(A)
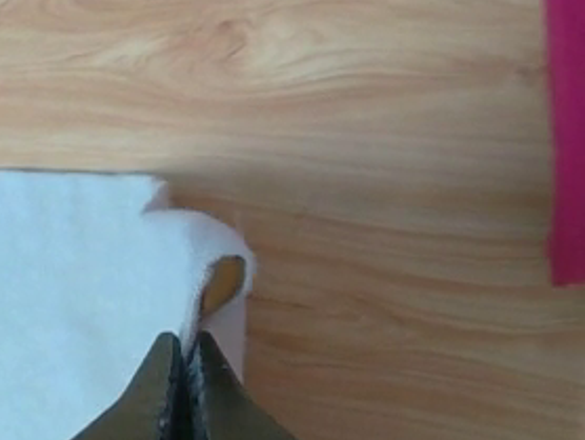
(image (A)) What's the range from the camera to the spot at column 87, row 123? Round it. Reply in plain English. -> Its depth is about 28 cm.
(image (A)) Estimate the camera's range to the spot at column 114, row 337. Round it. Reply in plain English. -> That's 27 cm.
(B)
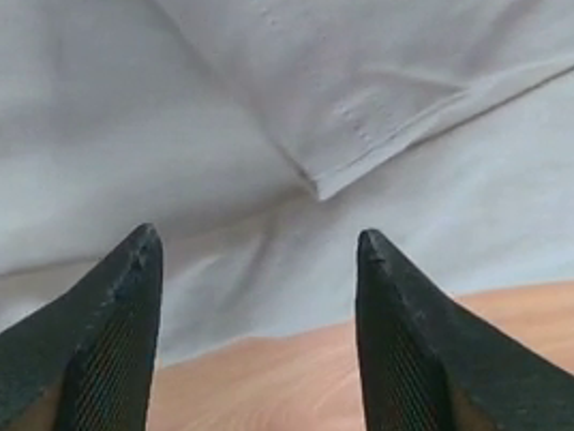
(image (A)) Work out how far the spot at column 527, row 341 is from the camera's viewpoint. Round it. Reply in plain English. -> I'd estimate 21 cm.
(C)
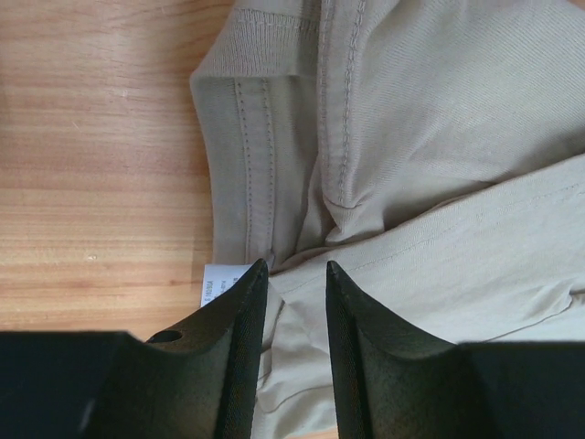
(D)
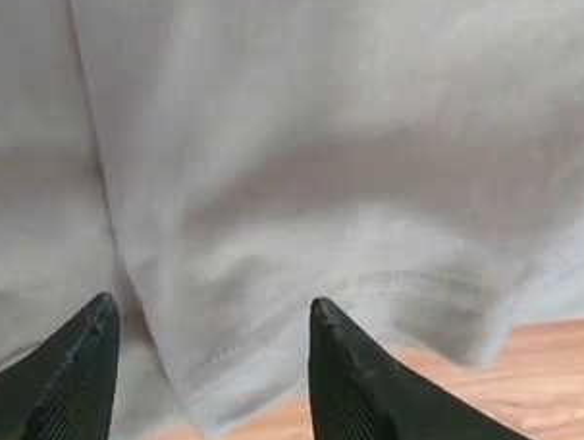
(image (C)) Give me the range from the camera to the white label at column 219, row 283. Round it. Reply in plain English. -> Maybe 15 cm.
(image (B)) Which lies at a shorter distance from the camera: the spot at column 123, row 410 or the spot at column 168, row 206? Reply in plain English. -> That's the spot at column 123, row 410.
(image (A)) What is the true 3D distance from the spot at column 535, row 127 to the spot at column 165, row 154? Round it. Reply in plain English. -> Roughly 11 cm.
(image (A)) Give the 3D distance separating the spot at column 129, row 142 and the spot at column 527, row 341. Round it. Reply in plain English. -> 14 cm
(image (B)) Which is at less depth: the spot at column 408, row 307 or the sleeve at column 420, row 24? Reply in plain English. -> Should be the spot at column 408, row 307.
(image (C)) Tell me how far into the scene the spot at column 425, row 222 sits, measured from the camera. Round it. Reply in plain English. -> Roughly 15 cm from the viewpoint.
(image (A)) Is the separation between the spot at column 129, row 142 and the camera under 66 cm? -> Yes
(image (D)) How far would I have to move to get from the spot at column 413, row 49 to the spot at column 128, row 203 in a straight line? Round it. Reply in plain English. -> It's about 7 cm.
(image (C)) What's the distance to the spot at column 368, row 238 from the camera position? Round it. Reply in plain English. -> I'd say 15 cm.
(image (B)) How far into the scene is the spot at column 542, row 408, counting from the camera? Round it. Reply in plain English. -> The spot at column 542, row 408 sits about 8 cm away.
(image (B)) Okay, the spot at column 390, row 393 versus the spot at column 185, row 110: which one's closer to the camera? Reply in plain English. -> The spot at column 390, row 393, by the look of it.
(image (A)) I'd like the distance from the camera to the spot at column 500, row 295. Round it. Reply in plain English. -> I'd say 22 cm.
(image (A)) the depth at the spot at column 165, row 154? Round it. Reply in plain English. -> Around 26 cm.
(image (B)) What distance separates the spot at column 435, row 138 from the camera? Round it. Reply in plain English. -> It's about 20 cm away.
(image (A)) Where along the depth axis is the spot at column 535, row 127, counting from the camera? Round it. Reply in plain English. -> The spot at column 535, row 127 sits about 21 cm away.
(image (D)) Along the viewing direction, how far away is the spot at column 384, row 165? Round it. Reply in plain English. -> The depth is 19 cm.
